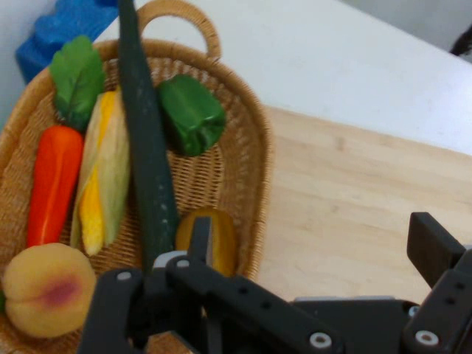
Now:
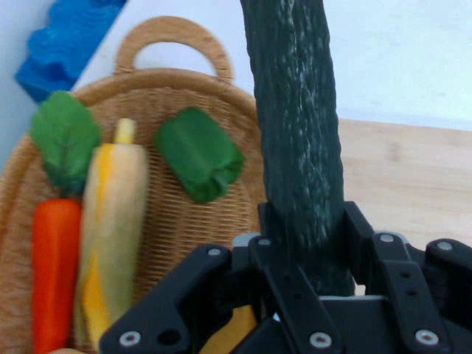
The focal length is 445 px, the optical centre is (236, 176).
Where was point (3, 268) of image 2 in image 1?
[7, 176]
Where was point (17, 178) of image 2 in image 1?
[33, 103]
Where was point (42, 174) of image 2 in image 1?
[51, 108]
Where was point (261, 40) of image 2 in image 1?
out of view
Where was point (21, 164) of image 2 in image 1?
[39, 92]
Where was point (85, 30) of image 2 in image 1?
[88, 22]
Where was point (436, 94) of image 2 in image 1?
[374, 107]
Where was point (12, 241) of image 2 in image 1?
[19, 156]
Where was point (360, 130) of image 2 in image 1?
[314, 123]
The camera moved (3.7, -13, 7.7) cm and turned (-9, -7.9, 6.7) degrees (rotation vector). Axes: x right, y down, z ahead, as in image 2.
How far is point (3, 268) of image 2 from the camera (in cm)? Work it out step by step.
Match in image 1: (7, 176)
Lens distortion: small
Without the rotation = (7, 176) rotated by (9, 7.9, -6.7) degrees = (76, 130)
Disparity in y = 130 - 268 = -138 px
Pixels from centre = 130 - 176 = -46 px
Depth = (focal length × move down - pixels from centre × move ahead) / disparity = (445 × (-13) - (-46) × 7.7) / (-138) = (-5785 - (-354.2)) / (-138) = -5430.8 / (-138) = 39.4 cm
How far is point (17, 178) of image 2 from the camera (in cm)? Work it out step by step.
Match in image 1: (33, 103)
Lens distortion: small
Without the rotation = (33, 103) rotated by (9, 7.9, -6.7) degrees = (87, 55)
Disparity in y = 55 - 178 = -123 px
Pixels from centre = 55 - 176 = -121 px
Depth = (focal length × move down - pixels from centre × move ahead) / disparity = (445 × (-13) - (-121) × 7.7) / (-123) = (-5785 - (-931.7)) / (-123) = -4853.3 / (-123) = 39.5 cm
